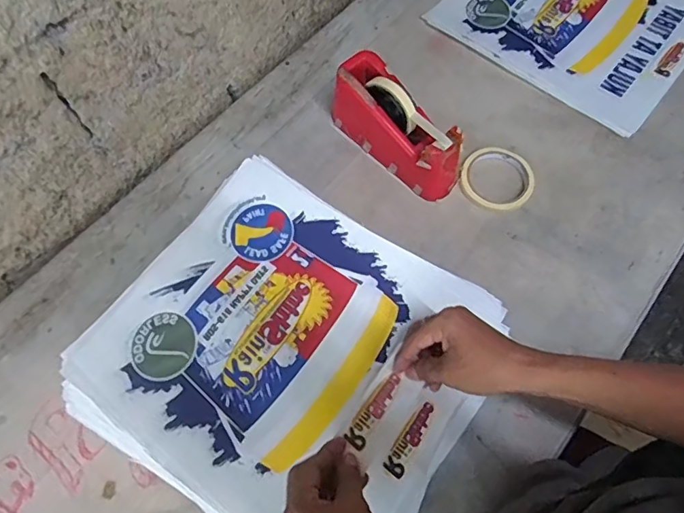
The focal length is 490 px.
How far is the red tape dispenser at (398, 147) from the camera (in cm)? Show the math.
Edge pixels: (337, 72), (457, 182)
Physical size: about 21.5 cm
Size in the image = sqrt((457 - 337)^2 + (182 - 72)^2) = 163 px
Distance from the camera = focal length * physical size / size in the image = 490 * 21.5 / 163 = 64.6 cm
